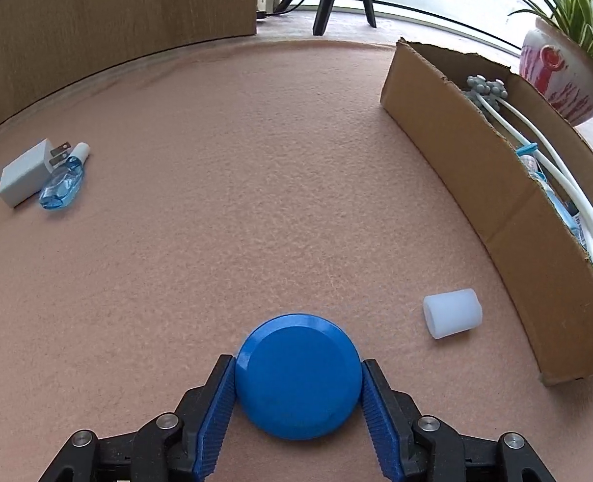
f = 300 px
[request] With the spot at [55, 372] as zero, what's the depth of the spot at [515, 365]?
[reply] 1.0 inches behind.
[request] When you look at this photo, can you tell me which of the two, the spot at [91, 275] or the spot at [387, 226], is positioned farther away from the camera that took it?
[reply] Farther: the spot at [387, 226]
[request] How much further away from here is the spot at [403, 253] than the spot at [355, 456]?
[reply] Depth difference is 2.3 inches.
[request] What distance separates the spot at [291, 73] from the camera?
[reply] Depth: 10.0 inches.
